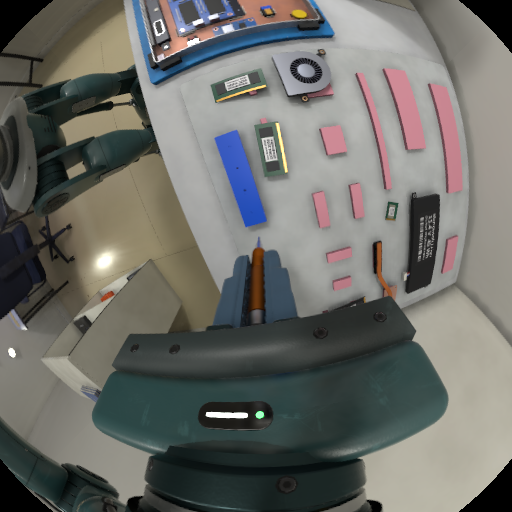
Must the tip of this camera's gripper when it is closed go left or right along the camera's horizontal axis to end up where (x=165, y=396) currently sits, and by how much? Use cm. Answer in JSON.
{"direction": "left", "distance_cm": 2.9}

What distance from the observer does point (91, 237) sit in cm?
116.0

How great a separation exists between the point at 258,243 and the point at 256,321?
9.9 centimetres

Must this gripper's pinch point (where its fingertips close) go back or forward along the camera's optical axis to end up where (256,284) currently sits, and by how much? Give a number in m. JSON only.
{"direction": "back", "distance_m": 0.035}

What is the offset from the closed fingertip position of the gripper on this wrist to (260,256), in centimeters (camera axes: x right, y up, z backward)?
(0.1, 0.6, 0.2)

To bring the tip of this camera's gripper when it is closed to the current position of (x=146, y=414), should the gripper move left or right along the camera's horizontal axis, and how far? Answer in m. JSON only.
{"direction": "left", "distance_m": 0.033}

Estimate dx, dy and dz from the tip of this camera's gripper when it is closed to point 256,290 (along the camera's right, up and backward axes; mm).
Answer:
(-2, -14, 40)

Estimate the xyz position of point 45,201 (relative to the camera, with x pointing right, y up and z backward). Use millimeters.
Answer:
(-436, 113, -226)

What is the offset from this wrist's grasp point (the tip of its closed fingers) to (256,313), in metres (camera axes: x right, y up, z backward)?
(-0.002, -0.022, 0.058)

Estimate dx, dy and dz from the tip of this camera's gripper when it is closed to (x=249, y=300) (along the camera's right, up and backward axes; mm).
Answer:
(-6, -19, 44)

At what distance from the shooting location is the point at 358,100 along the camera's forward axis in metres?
0.184

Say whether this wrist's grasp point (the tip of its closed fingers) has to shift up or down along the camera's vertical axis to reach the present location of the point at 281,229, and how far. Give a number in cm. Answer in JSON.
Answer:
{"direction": "up", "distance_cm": 4.4}

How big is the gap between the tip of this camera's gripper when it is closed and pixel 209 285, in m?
1.209

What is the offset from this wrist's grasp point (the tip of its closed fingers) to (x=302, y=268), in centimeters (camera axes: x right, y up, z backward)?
(7.1, -1.3, -14.9)

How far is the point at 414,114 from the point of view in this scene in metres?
0.173

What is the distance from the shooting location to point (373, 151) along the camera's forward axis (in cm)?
21.6

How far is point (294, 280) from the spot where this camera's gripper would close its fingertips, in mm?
173

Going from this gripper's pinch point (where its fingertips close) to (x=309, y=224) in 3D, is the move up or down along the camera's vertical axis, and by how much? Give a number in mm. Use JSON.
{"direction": "up", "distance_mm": 51}
